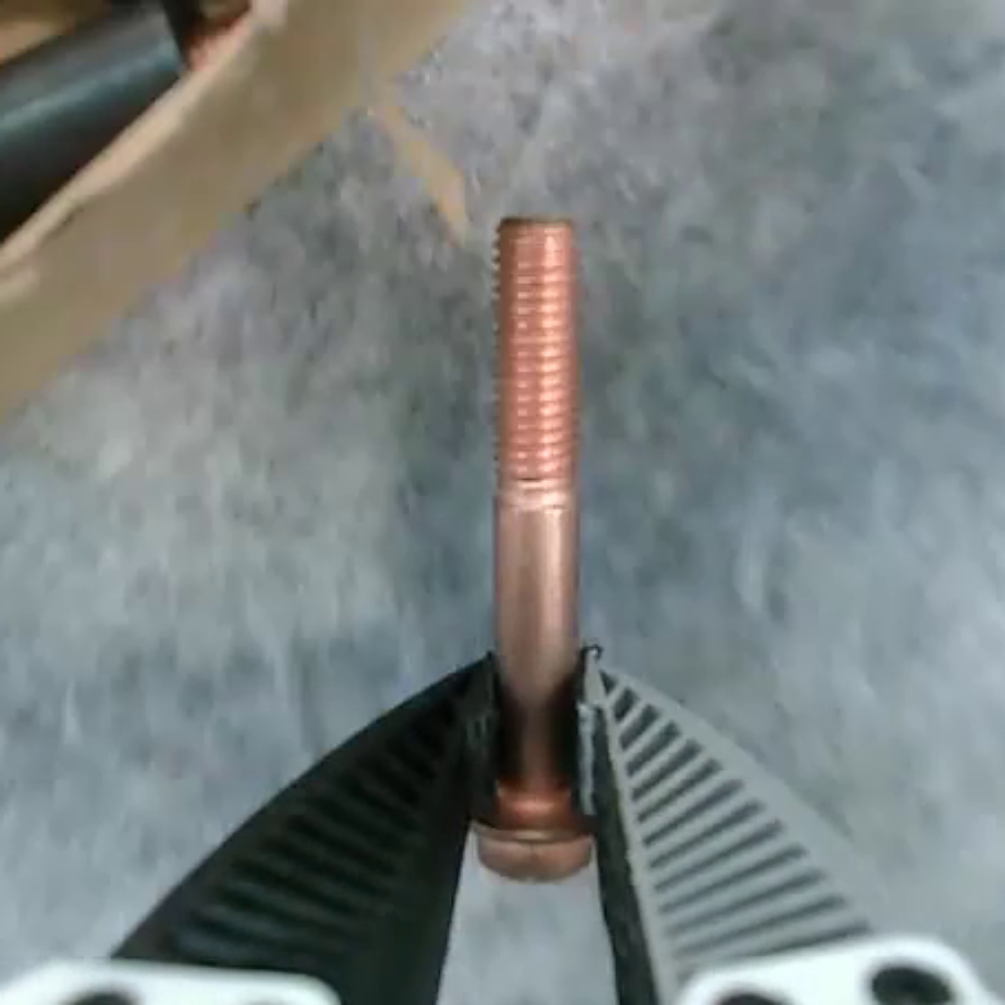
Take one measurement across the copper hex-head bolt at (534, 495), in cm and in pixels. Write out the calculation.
Actual size ≈ 7.9 cm
Endpoints: (534, 220), (534, 877)
Size in pixels = 877 - 220 = 657 px
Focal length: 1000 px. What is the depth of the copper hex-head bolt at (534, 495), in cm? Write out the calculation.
Distance from the camera = focal length * actual size / size in pixels = 1000 * 7.9 / 657 = 12.0 cm
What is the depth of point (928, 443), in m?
0.140
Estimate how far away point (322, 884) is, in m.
0.091
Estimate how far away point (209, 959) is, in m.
0.079
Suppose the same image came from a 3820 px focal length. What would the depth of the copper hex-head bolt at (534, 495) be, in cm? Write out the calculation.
Distance from the camera = focal length * actual size / size in pixels = 3820 * 7.9 / 657 = 45.9 cm
